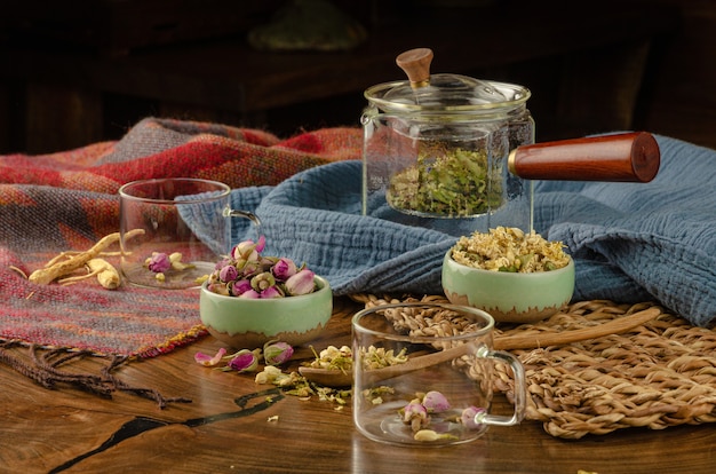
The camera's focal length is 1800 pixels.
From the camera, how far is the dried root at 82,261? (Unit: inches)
Around 52.9in.

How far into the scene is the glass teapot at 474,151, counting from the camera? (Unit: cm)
Depth: 126.8cm.

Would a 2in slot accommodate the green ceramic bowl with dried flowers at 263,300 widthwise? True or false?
false

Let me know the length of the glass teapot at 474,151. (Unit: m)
Around 0.207m, longest side.

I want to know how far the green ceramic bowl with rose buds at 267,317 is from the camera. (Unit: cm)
I'd say 115.2cm.

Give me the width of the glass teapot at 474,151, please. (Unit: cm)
It's about 10.9cm across.

